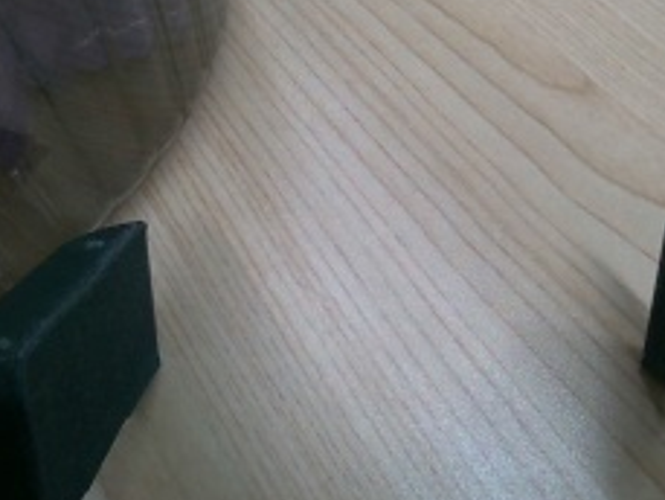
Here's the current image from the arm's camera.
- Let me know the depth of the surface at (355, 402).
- It's roughly 9.9 cm from the lens.
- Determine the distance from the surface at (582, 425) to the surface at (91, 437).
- Close to 7.0 cm.
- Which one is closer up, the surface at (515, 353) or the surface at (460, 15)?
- The surface at (515, 353), I think.
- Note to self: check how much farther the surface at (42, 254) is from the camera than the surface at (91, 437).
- It's 3.4 cm farther away.
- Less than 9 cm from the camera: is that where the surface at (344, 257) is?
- no
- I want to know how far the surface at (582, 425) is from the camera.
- It's roughly 9.7 cm from the lens.
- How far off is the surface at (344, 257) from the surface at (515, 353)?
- Roughly 3.3 cm.
